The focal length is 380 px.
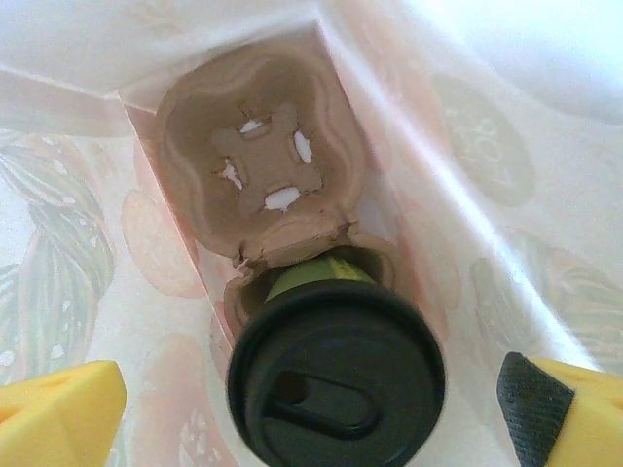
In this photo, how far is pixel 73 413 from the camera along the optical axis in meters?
0.07

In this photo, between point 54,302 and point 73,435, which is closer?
point 73,435

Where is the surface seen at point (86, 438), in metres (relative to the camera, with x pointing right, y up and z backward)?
(-0.046, -0.042, -0.079)

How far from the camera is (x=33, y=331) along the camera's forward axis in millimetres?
280

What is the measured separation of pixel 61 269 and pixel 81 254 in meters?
0.02

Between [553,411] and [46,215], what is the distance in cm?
30.5

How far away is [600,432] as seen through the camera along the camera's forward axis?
2.46 inches

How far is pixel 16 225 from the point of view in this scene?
270 mm

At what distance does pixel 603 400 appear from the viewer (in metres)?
0.07

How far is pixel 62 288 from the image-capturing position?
0.907 ft

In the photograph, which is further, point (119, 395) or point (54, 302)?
point (54, 302)

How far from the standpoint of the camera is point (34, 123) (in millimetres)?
253

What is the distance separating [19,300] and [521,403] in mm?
325

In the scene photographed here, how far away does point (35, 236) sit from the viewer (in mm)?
271

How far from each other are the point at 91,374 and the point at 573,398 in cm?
9.5

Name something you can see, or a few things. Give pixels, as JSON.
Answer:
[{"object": "takeout coffee", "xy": [336, 374]}, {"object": "brown cardboard carrier", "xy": [264, 157]}]

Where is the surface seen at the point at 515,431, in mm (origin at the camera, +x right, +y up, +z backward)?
(48, -45, -87)
